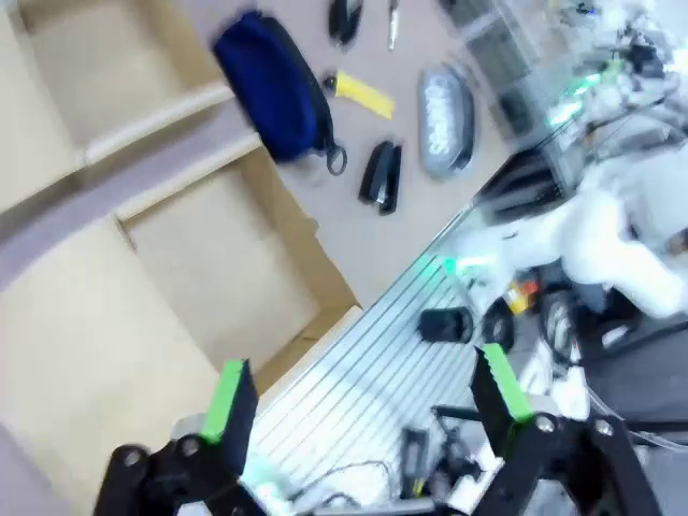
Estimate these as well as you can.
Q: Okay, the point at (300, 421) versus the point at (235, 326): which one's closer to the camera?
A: the point at (235, 326)
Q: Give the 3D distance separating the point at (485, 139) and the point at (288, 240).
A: 60 centimeters
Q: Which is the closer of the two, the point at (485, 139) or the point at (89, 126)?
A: the point at (89, 126)
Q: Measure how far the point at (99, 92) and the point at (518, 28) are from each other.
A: 175 centimeters
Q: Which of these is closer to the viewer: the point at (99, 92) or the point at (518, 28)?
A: the point at (99, 92)
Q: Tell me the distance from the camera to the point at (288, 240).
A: 49 centimeters
